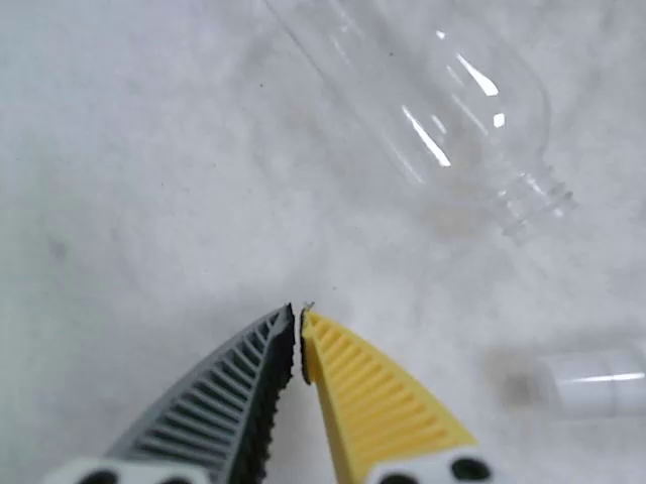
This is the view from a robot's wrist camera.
camera to the point at (248, 144) distance pls
(Unit: cm)
Answer:
15.9 centimeters.
At what distance from the camera does the point at (380, 192) appear in cm?
Answer:
14.9 centimeters.
In terms of depth, which comes first from the camera: the point at (222, 393) or the point at (457, 257)?
Answer:
The point at (222, 393).
Distance to the point at (451, 210) exceeds distance to the point at (254, 336) by how much in cm?
Answer:
3.1 centimeters.
The point at (521, 143) is how far from the camera in cm?
Answer:
14.5 centimeters.
